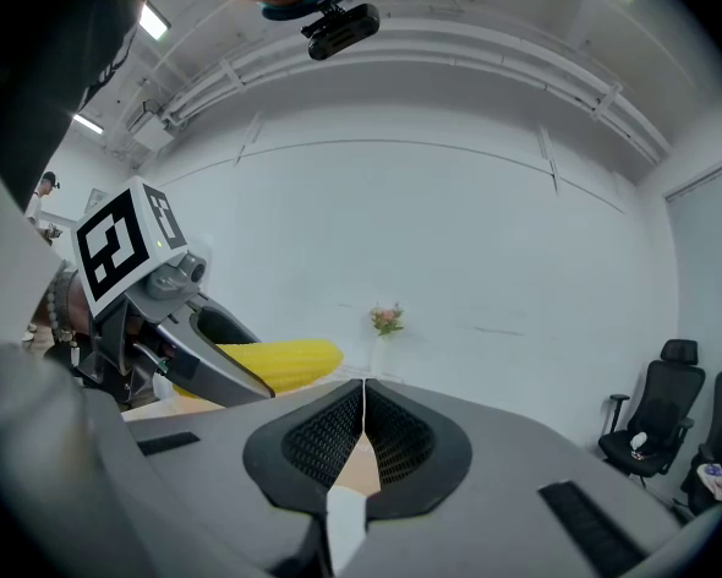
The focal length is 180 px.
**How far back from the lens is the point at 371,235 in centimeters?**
92.6 cm, roughly.

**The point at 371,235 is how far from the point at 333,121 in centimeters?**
Estimated: 98.1 cm.

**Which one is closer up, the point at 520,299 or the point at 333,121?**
It looks like the point at 520,299 is nearer.

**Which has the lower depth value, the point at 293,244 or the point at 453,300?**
I'd say the point at 453,300.

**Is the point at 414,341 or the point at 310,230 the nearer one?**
The nearer one is the point at 414,341.

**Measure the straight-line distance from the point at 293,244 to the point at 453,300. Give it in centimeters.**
Best guess: 91.4 cm.

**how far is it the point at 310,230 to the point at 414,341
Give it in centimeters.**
They're about 81.0 cm apart.

